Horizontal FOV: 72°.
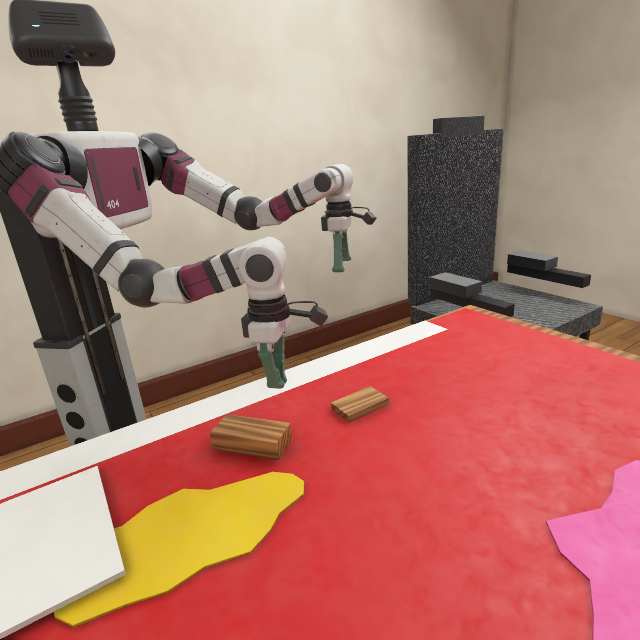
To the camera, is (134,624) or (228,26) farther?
(228,26)

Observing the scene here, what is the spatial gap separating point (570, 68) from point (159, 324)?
311.0 centimetres

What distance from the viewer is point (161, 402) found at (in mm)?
2478

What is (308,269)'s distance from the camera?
2835 millimetres

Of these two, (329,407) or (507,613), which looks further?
(329,407)

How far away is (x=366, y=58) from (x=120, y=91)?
1.443m

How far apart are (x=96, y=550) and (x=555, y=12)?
3.812 metres

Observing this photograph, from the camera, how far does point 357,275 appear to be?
3.066 metres

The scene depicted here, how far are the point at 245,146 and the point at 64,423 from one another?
1752mm

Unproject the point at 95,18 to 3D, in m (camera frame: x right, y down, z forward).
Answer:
(-0.441, -0.592, 0.869)

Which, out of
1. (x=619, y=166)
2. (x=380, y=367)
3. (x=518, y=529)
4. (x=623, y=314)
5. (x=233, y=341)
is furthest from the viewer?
(x=623, y=314)

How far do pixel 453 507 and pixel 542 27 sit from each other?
3565 millimetres

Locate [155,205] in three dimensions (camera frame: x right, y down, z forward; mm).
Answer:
(-831, -578, 2236)

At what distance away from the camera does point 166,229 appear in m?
2.296

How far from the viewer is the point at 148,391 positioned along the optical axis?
2.430m

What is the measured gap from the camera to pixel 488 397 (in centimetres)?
88.5

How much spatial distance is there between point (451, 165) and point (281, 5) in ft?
4.159

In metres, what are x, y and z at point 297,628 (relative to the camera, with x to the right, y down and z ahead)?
(-0.025, 0.341, 0.489)

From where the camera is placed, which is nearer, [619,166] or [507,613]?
[507,613]

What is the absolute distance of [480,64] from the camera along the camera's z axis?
3.148m

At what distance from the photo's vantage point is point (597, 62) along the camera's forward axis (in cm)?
281.3

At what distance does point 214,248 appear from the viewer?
246.2 centimetres

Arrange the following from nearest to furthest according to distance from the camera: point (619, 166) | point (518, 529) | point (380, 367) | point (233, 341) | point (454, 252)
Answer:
point (518, 529) < point (380, 367) < point (454, 252) < point (233, 341) < point (619, 166)
